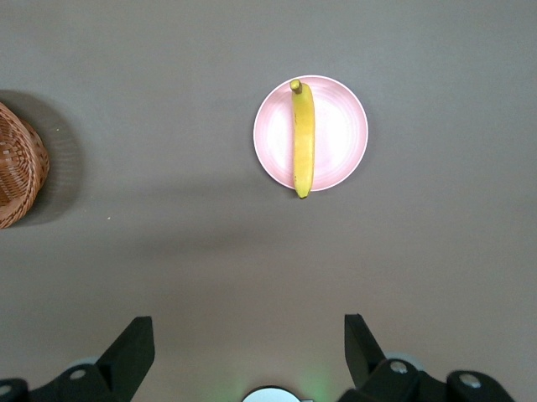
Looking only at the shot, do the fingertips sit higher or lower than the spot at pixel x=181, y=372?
higher
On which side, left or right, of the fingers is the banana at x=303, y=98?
right
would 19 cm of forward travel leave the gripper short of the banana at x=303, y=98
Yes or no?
yes
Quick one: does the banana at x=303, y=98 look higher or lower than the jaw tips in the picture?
higher
